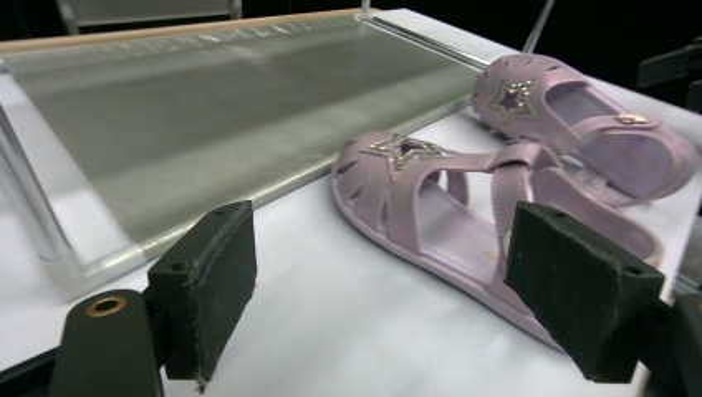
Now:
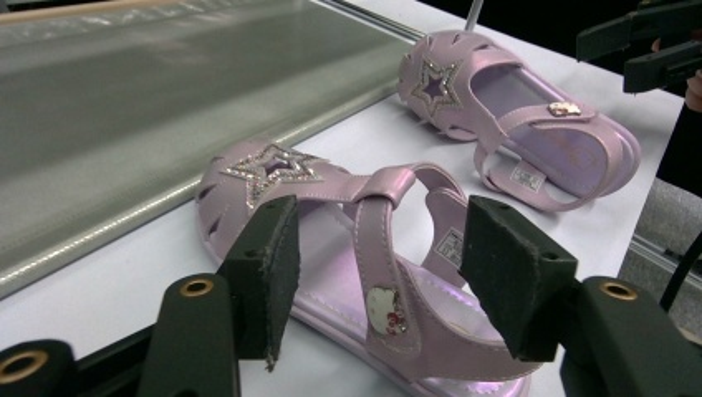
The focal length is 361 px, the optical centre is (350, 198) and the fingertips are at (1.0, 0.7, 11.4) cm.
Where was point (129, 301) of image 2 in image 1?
[288, 247]
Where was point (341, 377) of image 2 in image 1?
[462, 314]
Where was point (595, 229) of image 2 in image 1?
[654, 224]
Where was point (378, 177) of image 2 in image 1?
[511, 150]
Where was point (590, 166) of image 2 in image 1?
[649, 170]
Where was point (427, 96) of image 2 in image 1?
[503, 108]
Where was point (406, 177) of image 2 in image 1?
[535, 149]
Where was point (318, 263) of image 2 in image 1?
[435, 229]
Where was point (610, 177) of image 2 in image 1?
[671, 178]
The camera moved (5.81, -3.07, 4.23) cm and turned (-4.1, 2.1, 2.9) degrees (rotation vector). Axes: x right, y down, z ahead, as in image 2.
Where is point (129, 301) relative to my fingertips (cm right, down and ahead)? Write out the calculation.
Match in image 1: (288, 247)
Lens distortion: small
Without the rotation = (288, 247) rotated by (4.1, -2.1, -2.9) degrees = (277, 225)
Disparity in x = 277 - 129 = 148 px
Pixels from centre = 277 - 350 = -73 px
Depth = (focal length * move right - pixels from centre * move ahead) / disparity = (361 * 5.81 - (-73) * 4.23) / 148 = (2097.41 - (-308.79)) / 148 = 2406.2 / 148 = 16.3 cm
Right of the camera = (x - centre x) * depth / focal length = (129 - 350) * 16.3 / 361 = -10.0 cm
Down from the camera = (y - centre y) * depth / focal length = (301 - 198) * 16.3 / 361 = 4.7 cm
From the fingertips = (right, down, depth) - fingertips = (-10.0, 4.7, 16.3) - (1.0, 0.7, 11.4) = (-11.0, 4.0, 4.9) cm
Is that point where the fingertips would close? no
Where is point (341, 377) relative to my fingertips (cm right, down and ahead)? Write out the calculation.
Match in image 1: (462, 314)
Lens distortion: small
Without the rotation = (462, 314) rotated by (4.1, -2.1, -2.9) degrees = (451, 280)
Disparity in x = 451 - 341 = 110 px
Pixels from centre = 451 - 350 = 101 px
Depth = (focal length * move right - pixels from centre * move ahead) / disparity = (361 * 5.81 - 101 * 4.23) / 110 = (2097.41 - 427.23) / 110 = 1670.18 / 110 = 15.2 cm
Right of the camera = (x - centre x) * depth / focal length = (341 - 350) * 15.2 / 361 = -0.4 cm
Down from the camera = (y - centre y) * depth / focal length = (377 - 198) * 15.2 / 361 = 7.5 cm
From the fingertips = (right, down, depth) - fingertips = (-0.4, 7.5, 15.2) - (1.0, 0.7, 11.4) = (-1.4, 6.8, 3.8) cm
Is that point where the fingertips would close? no
